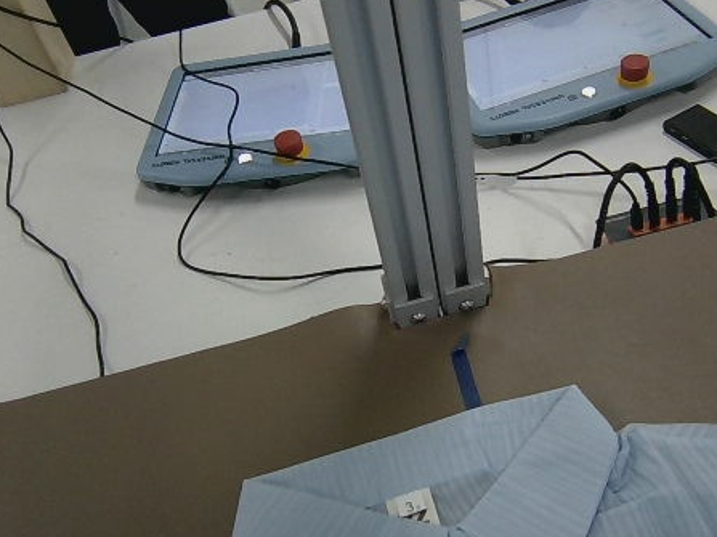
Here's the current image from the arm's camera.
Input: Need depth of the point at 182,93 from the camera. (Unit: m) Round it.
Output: 0.90 m
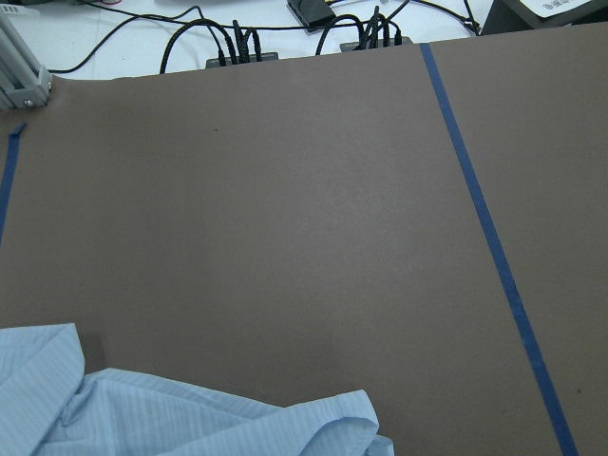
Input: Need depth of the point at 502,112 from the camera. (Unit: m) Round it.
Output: 0.41 m
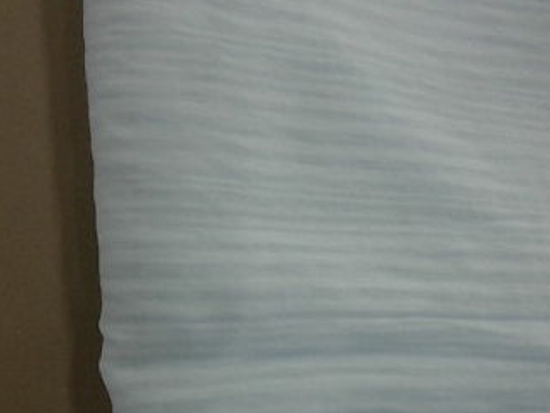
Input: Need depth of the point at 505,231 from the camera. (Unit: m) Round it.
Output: 0.21 m
